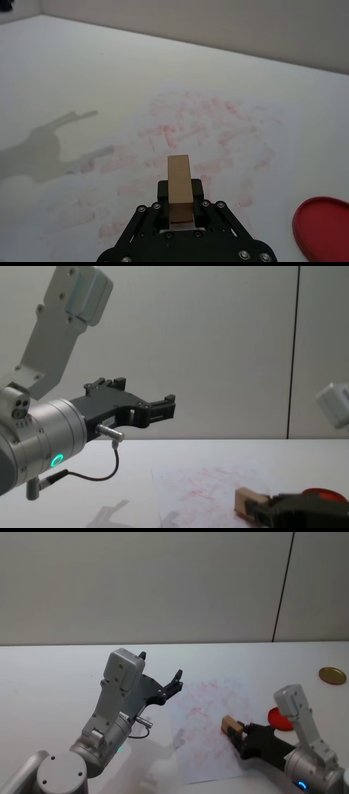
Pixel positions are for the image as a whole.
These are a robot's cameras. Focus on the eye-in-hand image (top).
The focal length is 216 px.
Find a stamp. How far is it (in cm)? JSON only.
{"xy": [179, 183], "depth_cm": 16.4}
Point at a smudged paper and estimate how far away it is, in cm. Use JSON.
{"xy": [185, 125], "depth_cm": 27.3}
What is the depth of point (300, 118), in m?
0.276
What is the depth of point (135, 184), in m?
0.211
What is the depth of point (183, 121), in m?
0.279
